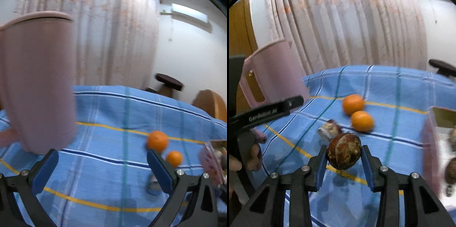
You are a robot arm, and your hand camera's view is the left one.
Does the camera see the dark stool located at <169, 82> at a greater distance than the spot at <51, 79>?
yes
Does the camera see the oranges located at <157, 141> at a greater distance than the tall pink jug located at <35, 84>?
yes
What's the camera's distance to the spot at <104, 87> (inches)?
roughly 10.6 in
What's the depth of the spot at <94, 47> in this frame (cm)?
roughly 86.8 cm
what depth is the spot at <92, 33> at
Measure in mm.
roughly 773 mm
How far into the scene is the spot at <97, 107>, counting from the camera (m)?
roughly 0.250 m
